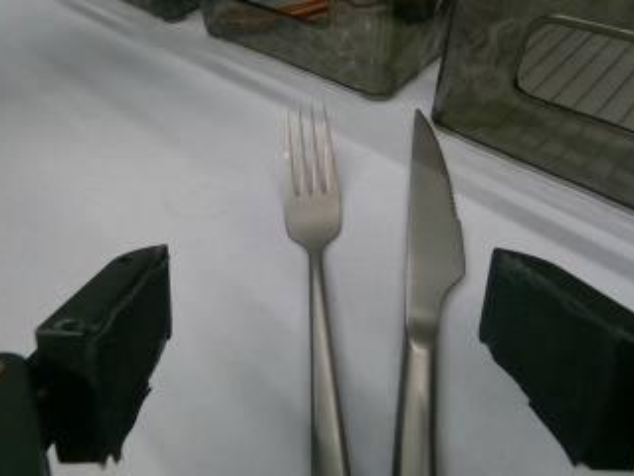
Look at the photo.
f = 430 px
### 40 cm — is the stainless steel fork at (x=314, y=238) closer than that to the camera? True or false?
true

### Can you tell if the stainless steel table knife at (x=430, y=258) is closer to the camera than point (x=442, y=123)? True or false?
true

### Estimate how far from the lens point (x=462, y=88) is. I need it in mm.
190 mm

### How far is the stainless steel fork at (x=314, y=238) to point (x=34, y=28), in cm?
30.7 cm

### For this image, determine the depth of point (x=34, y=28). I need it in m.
0.316 m

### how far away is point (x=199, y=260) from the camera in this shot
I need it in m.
0.171 m

